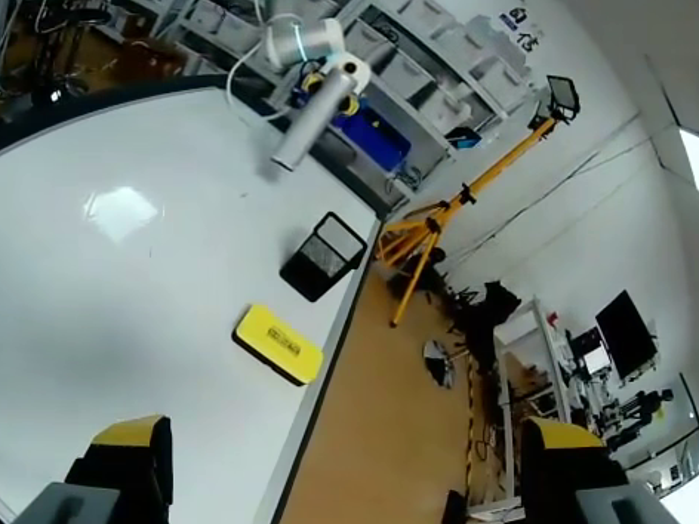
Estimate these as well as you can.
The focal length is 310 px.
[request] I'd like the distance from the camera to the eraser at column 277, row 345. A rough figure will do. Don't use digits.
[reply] thirty-five centimetres
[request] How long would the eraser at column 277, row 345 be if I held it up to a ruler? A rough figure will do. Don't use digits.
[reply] eleven centimetres
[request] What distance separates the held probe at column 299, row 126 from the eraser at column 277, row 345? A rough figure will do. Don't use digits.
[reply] thirty-three centimetres
